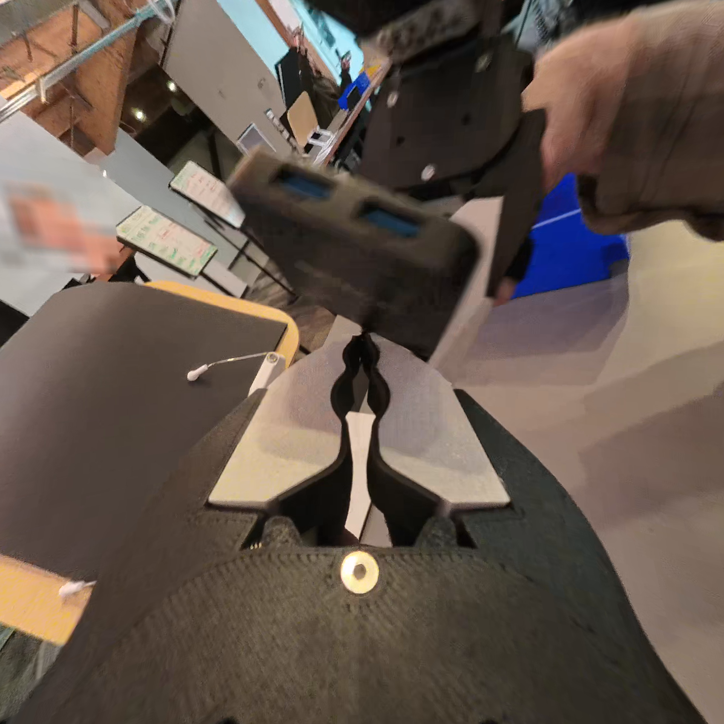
Operator: What's the 3D distance the grey table at pixel [587, 372] to the black switch at pixel [352, 250]? A rough figure will do.
Robot: 306 millimetres
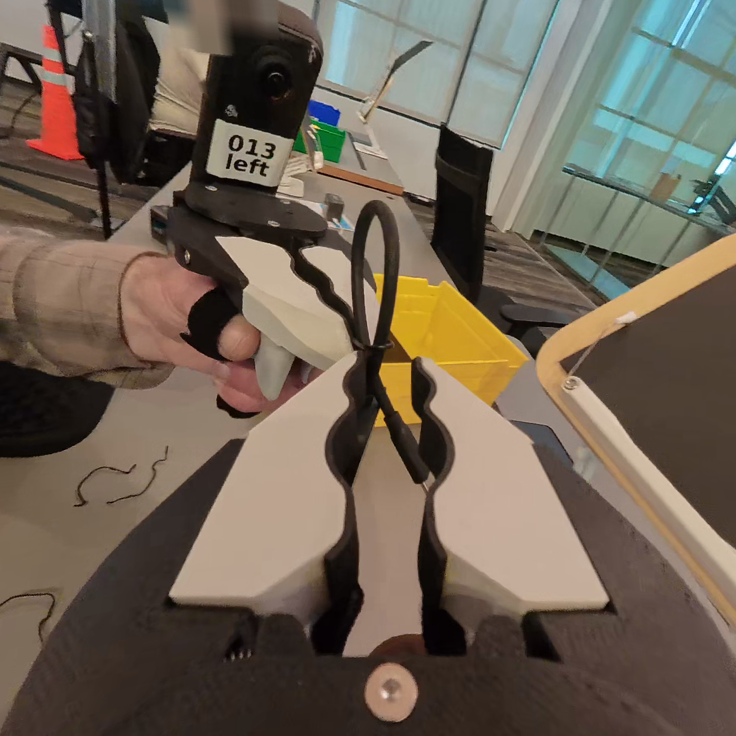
Operator: What's the 3D distance point [734, 517] to the yellow bin at pixel [453, 333]? A rough figure will do.
Robot: 432 millimetres
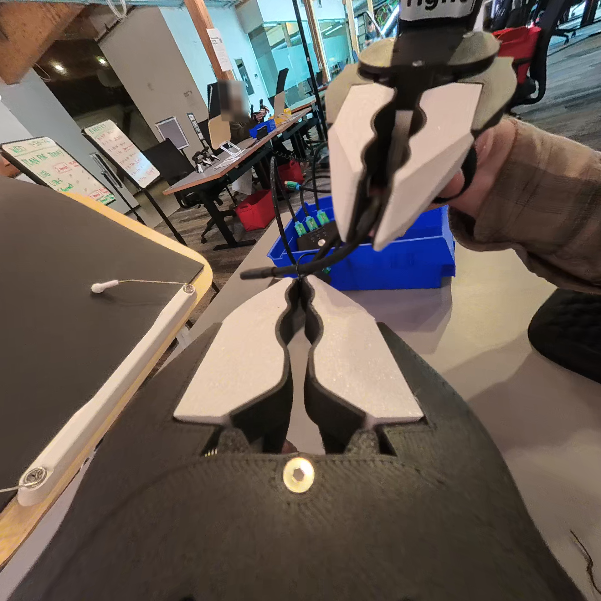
Operator: What's the 3D distance the blue bin at pixel [406, 260] to the grey table at pixel [471, 351]? A rough figure will do.
Robot: 146 millimetres
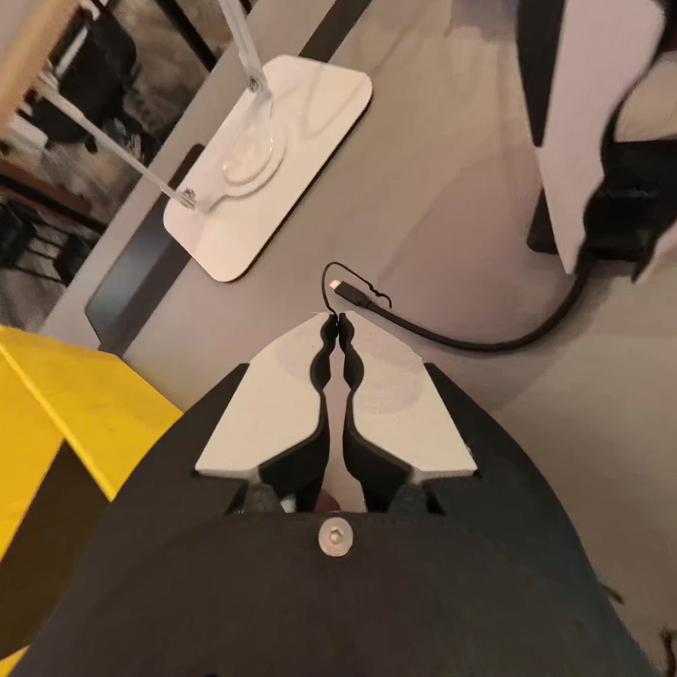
Operator: What's the 3D distance the yellow box at pixel [72, 403] to point [560, 488]? A rough figure will do.
Robot: 274 millimetres
